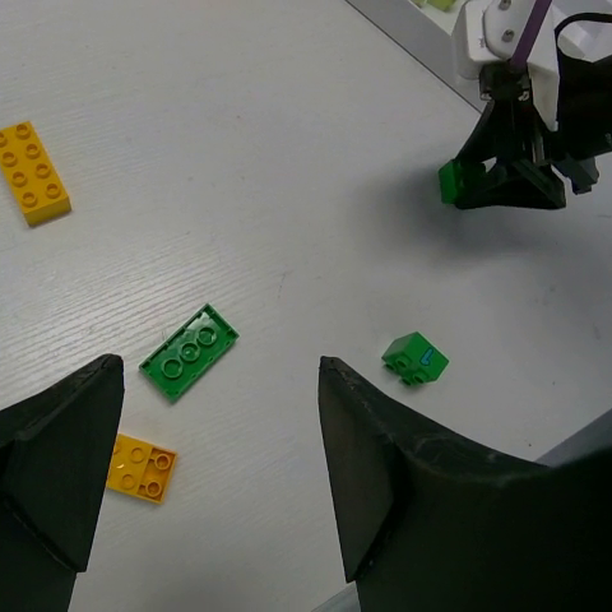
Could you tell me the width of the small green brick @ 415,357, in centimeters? 4.0
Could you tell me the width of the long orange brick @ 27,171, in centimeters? 3.0
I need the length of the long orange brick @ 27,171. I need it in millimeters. 68
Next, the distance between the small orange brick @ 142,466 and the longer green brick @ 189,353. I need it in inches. 3.1
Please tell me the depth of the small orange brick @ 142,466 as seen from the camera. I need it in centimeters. 30.1
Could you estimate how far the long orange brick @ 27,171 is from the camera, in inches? 13.1
